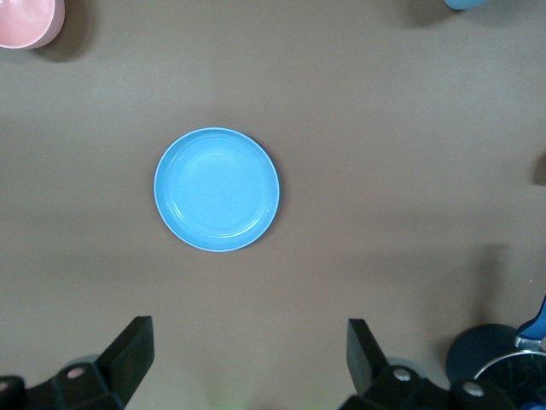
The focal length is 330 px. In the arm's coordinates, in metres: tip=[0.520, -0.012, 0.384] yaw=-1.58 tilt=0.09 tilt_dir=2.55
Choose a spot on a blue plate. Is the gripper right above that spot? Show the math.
Blue plate: pixel (217, 190)
Going straight down, the gripper lands at: (277, 199)
Offset right in the image ≈ -0.099 m
Offset up in the image ≈ 0.015 m
Image right, in the arm's axes = (cos(yaw), sin(yaw)) = (cos(-1.58), sin(-1.58)) = (-0.009, -1.000)
Image up, in the arm's axes = (-sin(yaw), cos(yaw)) = (1.000, -0.009)
Move = offset right × image right + offset up × image up = -0.099 × (-0.009, -1.000) + 0.015 × (1.000, -0.009) = (0.016, 0.099) m
New position = tip + move = (0.520, -0.012) + (0.016, 0.099) = (0.536, 0.087) m
Length of the move = √(0.016² + 0.099²) = 0.100 m
Lined up (within 0.02 m)? 0.100 ≥ 0.02, so no
